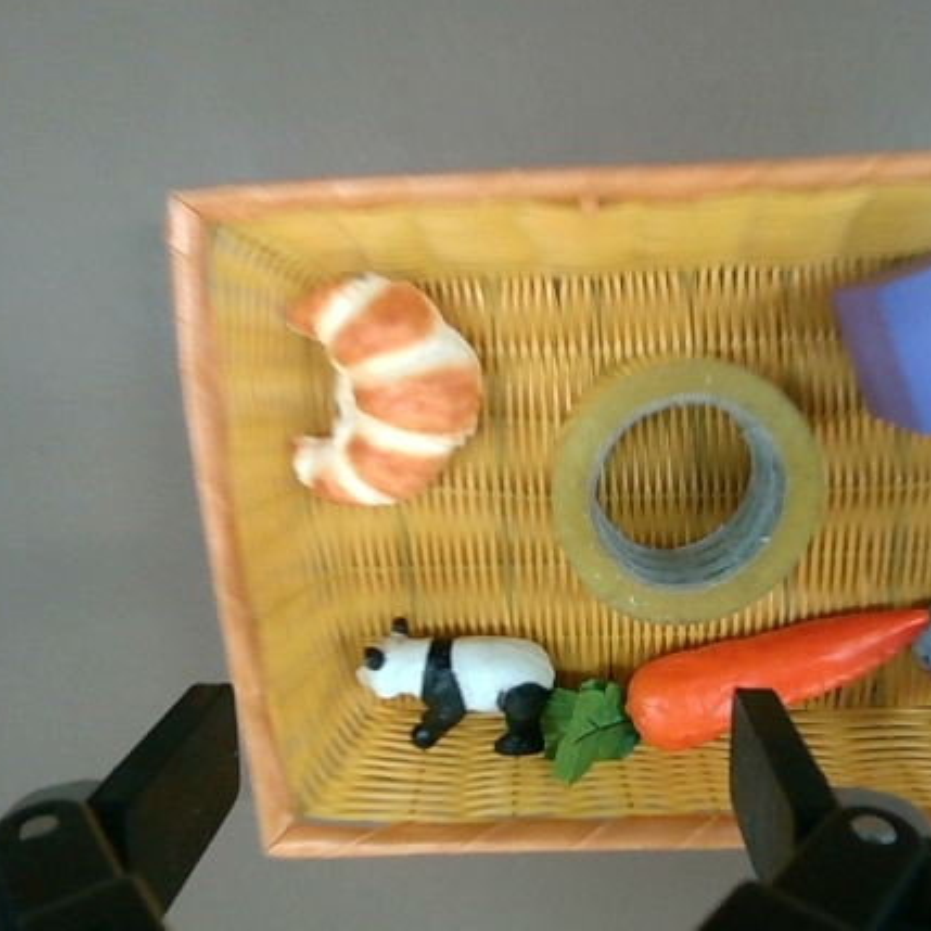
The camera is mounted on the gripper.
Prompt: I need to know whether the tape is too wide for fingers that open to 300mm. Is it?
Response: No

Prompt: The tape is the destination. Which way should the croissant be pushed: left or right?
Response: Right

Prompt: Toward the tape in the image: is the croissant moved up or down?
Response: Down

